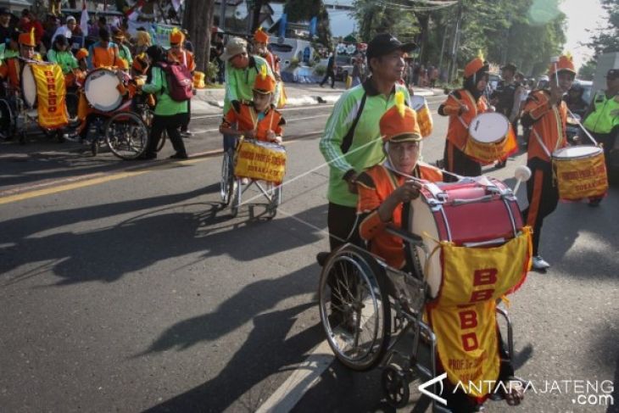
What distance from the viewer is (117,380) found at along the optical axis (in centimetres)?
307

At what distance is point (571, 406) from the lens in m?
3.15

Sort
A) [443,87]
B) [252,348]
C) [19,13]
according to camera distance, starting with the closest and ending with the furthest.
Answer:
[252,348], [19,13], [443,87]

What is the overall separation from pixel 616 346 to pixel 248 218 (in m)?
3.76

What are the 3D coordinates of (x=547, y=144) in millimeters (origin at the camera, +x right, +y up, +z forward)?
(2331, 607, 5277)

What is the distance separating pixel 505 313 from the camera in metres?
3.00

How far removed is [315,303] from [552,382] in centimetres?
175

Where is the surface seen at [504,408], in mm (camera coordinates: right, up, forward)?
(1118, -1154, 3080)

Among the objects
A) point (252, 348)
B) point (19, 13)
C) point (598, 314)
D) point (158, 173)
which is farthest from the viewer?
point (19, 13)

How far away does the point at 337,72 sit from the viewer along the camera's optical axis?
31.1m

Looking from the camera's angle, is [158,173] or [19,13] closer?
[158,173]

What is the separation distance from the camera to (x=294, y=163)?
908cm

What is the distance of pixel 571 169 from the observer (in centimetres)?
491

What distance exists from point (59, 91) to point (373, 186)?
6939 millimetres

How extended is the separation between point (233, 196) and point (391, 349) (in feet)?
12.0

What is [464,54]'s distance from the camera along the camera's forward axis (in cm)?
5716

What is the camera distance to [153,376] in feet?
10.3

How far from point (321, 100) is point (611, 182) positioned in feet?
43.2

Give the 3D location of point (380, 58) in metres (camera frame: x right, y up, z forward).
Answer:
(0.46, 0.96, 3.52)

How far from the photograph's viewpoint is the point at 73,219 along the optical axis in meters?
5.54

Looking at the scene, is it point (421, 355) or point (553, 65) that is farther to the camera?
point (553, 65)

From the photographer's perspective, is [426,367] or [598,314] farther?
[598,314]

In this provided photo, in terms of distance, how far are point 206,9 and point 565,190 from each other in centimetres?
1366
